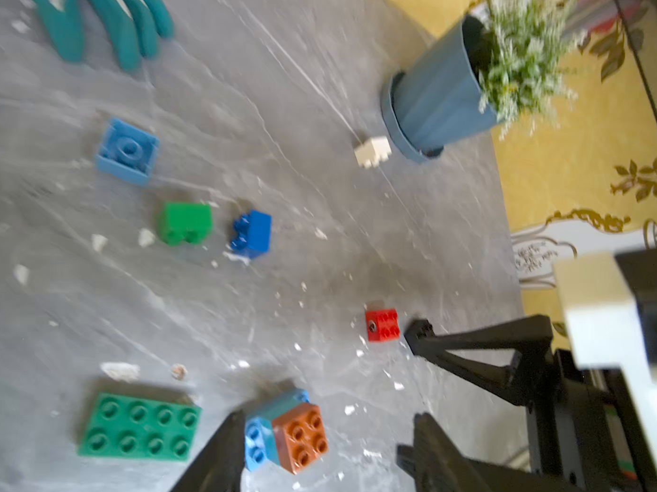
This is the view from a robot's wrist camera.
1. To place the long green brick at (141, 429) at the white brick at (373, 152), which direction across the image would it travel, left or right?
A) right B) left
A) right
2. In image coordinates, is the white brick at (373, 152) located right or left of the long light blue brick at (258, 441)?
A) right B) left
A) right
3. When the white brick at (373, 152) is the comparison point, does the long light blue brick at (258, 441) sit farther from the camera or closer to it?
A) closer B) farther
A) closer
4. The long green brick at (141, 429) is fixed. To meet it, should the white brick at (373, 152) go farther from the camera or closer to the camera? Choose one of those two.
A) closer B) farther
A) closer
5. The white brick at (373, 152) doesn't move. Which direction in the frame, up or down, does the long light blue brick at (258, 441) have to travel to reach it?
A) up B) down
A) up
